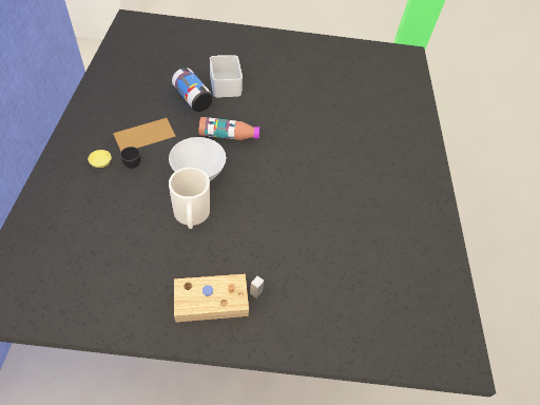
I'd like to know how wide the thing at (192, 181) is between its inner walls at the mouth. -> approx. 8 centimetres
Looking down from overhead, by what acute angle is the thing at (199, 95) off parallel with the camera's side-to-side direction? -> approx. 56 deg
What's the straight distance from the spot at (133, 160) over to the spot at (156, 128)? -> approx. 14 centimetres
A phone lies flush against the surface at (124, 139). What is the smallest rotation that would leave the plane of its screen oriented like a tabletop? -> approx. 13 deg
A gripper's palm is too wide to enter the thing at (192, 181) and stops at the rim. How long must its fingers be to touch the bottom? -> approx. 10 centimetres
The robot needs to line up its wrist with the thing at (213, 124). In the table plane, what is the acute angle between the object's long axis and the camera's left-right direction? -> approx. 5 deg
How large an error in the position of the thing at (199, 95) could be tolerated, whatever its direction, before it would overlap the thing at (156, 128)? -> approx. 7 centimetres
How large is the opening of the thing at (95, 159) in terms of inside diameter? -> approx. 5 centimetres
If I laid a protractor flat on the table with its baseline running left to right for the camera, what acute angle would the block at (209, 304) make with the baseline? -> approx. 7 deg
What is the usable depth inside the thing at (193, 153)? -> approx. 5 centimetres
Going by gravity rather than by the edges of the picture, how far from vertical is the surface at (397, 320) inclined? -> approx. 90 deg
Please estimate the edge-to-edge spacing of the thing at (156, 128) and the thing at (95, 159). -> approx. 3 centimetres
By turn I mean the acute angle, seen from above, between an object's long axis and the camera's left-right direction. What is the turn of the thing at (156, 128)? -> approx. 29 deg
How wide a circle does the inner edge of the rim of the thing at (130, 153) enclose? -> approx. 4 centimetres
